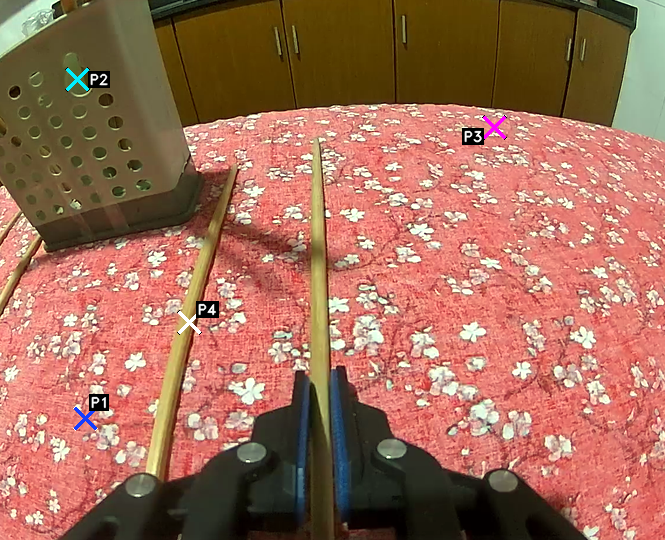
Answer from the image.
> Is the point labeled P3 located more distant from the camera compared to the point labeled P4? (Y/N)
Y.
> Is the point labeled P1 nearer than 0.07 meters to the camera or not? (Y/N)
N.
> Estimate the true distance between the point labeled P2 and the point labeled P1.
Roughly 0.163 meters.
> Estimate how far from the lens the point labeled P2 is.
Roughly 0.128 meters.
